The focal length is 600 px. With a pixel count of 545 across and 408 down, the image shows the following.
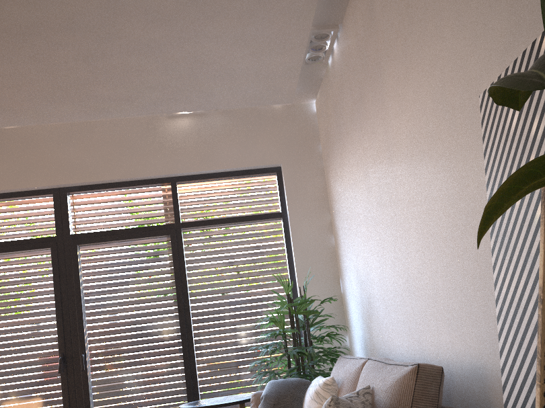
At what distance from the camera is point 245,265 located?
6.21 m

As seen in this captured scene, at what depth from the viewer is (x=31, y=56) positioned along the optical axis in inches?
182

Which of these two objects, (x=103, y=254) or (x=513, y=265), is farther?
(x=103, y=254)

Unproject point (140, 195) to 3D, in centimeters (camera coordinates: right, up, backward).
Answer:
(-137, 8, -631)

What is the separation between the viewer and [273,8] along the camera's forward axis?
436cm

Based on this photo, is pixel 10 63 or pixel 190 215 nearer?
pixel 10 63

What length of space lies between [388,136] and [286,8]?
1239 mm

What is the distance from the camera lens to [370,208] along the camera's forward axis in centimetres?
456

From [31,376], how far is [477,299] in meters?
4.70

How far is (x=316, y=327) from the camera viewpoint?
5.54m

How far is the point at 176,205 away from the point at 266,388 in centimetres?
247

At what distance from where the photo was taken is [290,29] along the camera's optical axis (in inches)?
184

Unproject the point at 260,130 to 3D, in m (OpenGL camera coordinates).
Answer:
(-0.13, 0.77, -6.37)

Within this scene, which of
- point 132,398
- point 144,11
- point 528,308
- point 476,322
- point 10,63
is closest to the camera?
point 528,308

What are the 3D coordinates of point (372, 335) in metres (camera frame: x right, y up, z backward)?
(0.83, -1.09, -4.88)

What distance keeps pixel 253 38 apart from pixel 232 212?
211cm

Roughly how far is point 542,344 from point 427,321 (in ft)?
5.56

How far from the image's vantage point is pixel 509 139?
7.37 ft

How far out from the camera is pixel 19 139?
6.18 m

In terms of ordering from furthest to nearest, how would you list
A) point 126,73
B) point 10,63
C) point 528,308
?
point 126,73
point 10,63
point 528,308

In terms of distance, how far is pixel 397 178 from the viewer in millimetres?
3794

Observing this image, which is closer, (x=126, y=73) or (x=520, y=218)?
(x=520, y=218)

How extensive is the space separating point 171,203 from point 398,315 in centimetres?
307
